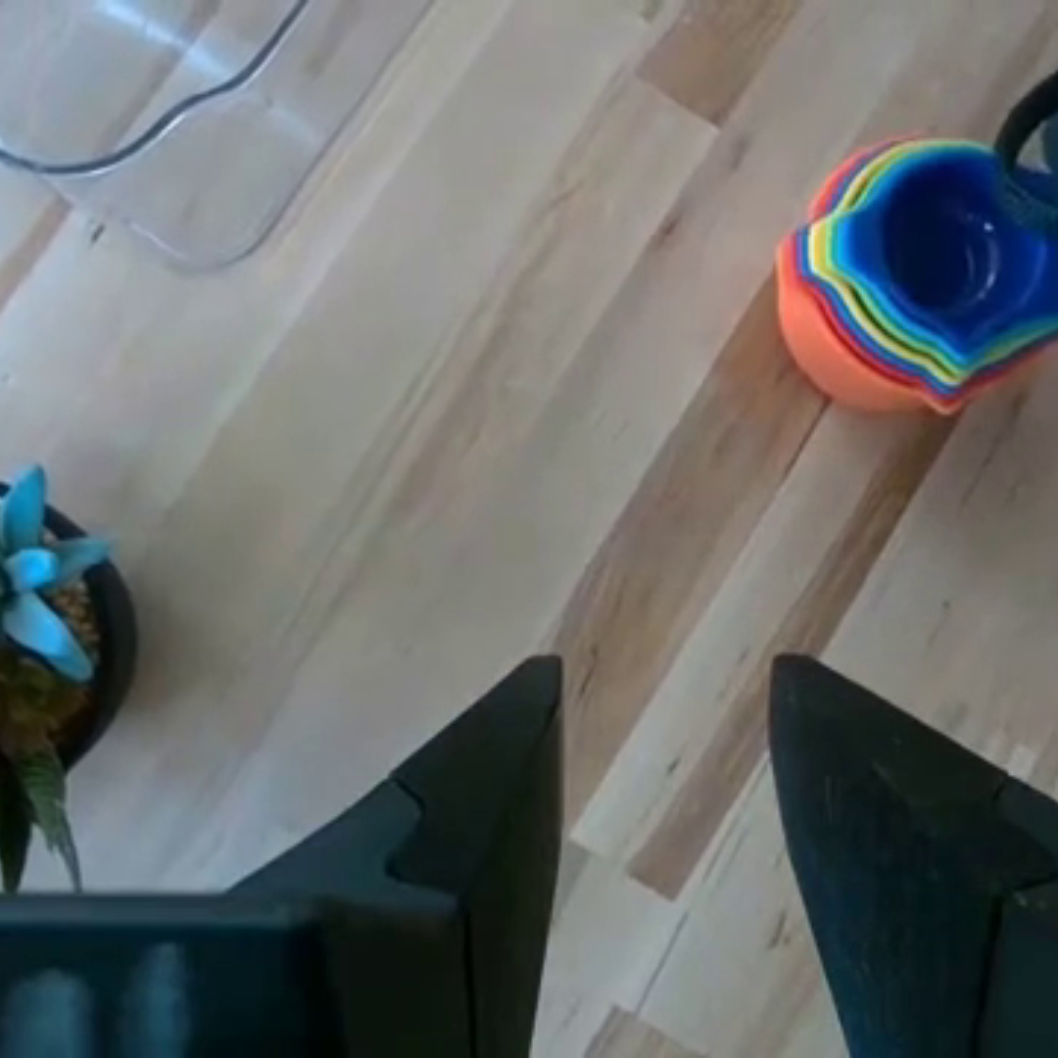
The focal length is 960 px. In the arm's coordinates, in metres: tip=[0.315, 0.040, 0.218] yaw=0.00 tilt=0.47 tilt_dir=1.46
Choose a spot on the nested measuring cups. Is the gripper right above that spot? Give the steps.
Nested measuring cups: pixel (933, 271)
Going straight down, the gripper lands at: (585, 670)
Offset right in the picture ≈ 0.106 m
Offset up in the picture ≈ 0.123 m
Picture right, in the arm's axes = (cos(yaw), sin(yaw)) = (cos(0.00), sin(0.00)) = (1.000, 0.000)
Picture up, in the arm's axes = (-sin(yaw), cos(yaw)) = (0.000, 1.000)
Move = offset right × picture right + offset up × picture up = 0.106 × (1.000, 0.000) + 0.123 × (0.000, 1.000) = (0.106, 0.123) m
New position = tip + move = (0.315, 0.040) + (0.106, 0.123) = (0.421, 0.163) m
Length of the move = √(0.106² + 0.123²) = 0.162 m
Lined up (within 0.02 m)? 0.162 ≥ 0.02, so no
